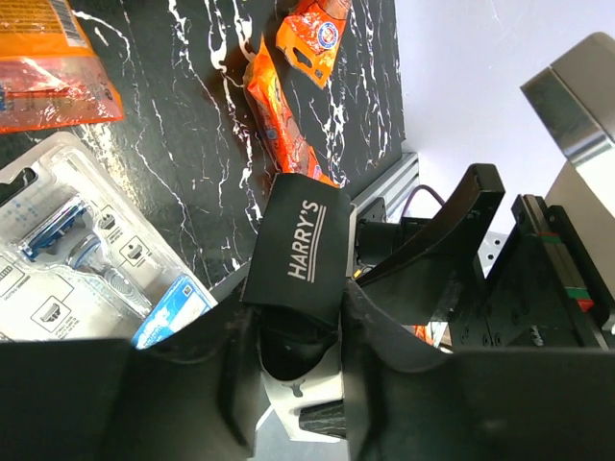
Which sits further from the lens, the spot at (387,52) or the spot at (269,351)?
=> The spot at (387,52) is more distant.
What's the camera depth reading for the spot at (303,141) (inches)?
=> 15.2 inches from the camera.
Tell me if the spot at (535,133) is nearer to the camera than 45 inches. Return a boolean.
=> true
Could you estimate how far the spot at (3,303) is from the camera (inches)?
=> It's about 7.7 inches away.
